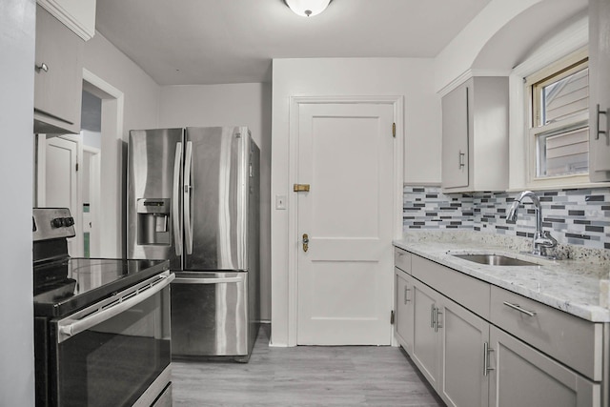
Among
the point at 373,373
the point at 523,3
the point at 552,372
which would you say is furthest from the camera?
the point at 373,373

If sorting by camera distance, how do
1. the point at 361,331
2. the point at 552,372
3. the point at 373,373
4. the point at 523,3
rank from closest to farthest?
the point at 552,372
the point at 523,3
the point at 373,373
the point at 361,331

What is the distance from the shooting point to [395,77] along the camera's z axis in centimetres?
282

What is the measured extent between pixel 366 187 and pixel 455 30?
126cm

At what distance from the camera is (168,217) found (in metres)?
2.56

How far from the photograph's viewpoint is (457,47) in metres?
2.44

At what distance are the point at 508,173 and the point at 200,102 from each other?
277 centimetres

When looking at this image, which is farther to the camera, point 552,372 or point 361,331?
point 361,331

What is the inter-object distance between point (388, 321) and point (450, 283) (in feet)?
3.85

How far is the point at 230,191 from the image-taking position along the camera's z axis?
2.51 m

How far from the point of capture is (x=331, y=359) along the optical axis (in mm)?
2557

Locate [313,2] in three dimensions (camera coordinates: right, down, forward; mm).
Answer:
(46, -1131, 1945)

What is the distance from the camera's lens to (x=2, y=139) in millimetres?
750

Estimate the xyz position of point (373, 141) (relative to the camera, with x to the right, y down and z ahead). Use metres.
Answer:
(0.56, -0.51, 2.82)

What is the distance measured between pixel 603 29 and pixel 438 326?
1.50m

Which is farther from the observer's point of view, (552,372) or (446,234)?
(446,234)

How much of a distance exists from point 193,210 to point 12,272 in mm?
1760

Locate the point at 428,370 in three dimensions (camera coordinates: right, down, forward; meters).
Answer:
(0.73, 0.98, 2.04)

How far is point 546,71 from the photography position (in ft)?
6.84

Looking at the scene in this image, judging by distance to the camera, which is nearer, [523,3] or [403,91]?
[523,3]

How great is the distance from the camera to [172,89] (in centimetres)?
343

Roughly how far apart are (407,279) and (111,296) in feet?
6.29

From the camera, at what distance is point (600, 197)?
66.0 inches
